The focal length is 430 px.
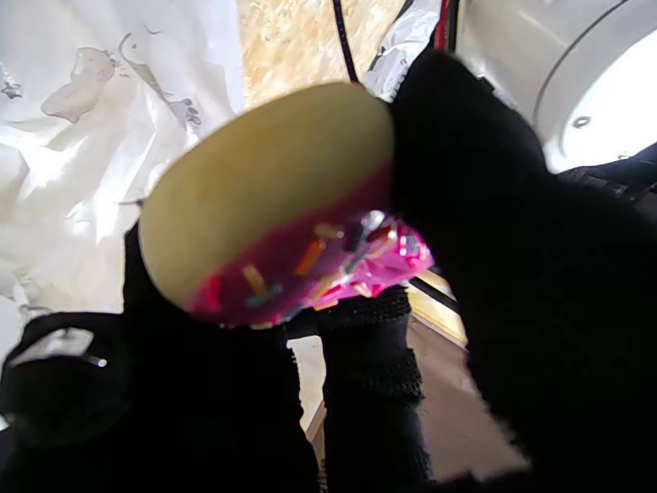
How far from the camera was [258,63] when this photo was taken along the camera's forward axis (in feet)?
1.434

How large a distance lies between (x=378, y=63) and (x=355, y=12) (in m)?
0.230

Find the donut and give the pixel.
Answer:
[270,209]

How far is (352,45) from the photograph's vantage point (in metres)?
0.636

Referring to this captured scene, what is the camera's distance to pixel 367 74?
2.536 ft

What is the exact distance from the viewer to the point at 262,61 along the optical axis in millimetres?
441

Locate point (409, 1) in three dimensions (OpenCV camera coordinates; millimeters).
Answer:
(130, -401, 730)

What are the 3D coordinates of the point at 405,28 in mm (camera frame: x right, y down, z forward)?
(132, -381, 779)

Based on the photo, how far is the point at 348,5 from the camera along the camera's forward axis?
542 millimetres

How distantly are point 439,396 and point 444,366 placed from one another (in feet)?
0.278

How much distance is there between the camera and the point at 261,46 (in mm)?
425

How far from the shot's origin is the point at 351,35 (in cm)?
61.5

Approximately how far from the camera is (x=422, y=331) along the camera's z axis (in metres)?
1.106
